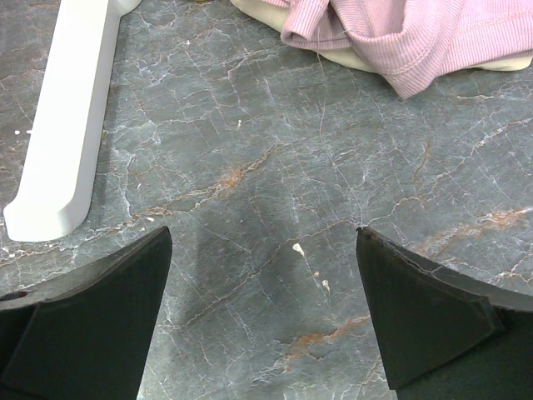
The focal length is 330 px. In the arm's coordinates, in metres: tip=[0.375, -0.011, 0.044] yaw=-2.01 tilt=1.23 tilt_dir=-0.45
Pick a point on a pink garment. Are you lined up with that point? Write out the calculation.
Pink garment: at (413, 41)
Going straight down, the gripper lands at: (260, 251)
Gap right in the picture ≈ 0.076 m
Gap up in the picture ≈ 0.099 m
Picture right, in the arm's axes = (cos(yaw), sin(yaw)) = (cos(-2.01), sin(-2.01)) = (-0.425, -0.905)
Picture up, in the arm's axes = (-sin(yaw), cos(yaw)) = (0.905, -0.425)
Move = gap right × picture right + gap up × picture up = 0.076 × (-0.425, -0.905) + 0.099 × (0.905, -0.425) = (0.057, -0.111) m
New position = tip + move = (0.375, -0.011) + (0.057, -0.111) = (0.432, -0.122) m
Distance to move = √(0.057² + (-0.111)²) = 0.125 m
Lined up (within 0.02 m)? 0.125 ≥ 0.02, so no
